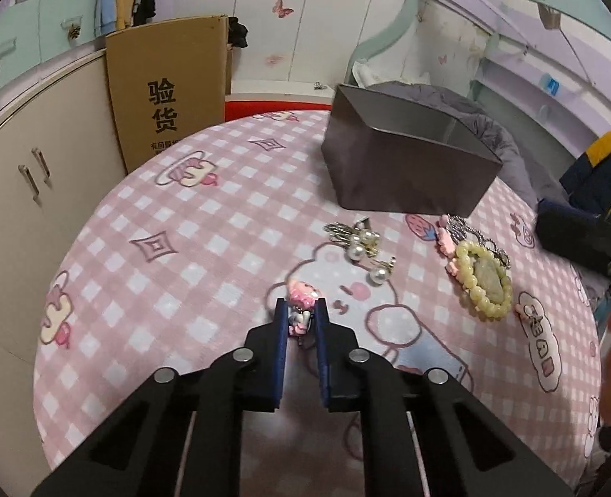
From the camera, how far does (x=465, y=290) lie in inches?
6.30

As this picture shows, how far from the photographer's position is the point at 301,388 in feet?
0.352

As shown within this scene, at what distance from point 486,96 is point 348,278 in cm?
238.2

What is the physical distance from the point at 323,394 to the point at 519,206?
37.7 cm

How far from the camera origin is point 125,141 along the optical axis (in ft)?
2.572

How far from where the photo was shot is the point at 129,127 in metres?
0.743

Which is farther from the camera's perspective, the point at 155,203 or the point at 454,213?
the point at 454,213

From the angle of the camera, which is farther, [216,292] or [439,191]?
[439,191]

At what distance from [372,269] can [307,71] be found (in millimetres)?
1660

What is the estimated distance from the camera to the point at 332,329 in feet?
0.316

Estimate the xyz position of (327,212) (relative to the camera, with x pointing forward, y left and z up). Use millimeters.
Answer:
(184, -16, 26)

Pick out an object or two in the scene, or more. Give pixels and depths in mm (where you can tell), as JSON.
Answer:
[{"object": "pale green bead bracelet", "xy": [485, 277]}, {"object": "pink checked cloth", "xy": [199, 277], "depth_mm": 134}, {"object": "small pink charm", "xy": [302, 298], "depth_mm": 131}, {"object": "tall cardboard box", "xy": [166, 93], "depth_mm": 701}, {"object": "dark jacket", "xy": [591, 202]}, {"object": "pink clip", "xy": [445, 241], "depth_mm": 177}]

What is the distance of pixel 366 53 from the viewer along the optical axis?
1283 mm

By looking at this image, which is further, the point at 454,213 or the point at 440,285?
the point at 454,213

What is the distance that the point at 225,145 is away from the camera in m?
0.217

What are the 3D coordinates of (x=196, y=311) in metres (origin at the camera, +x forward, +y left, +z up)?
(0.121, 0.056, -0.033)

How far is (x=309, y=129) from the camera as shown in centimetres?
26.3
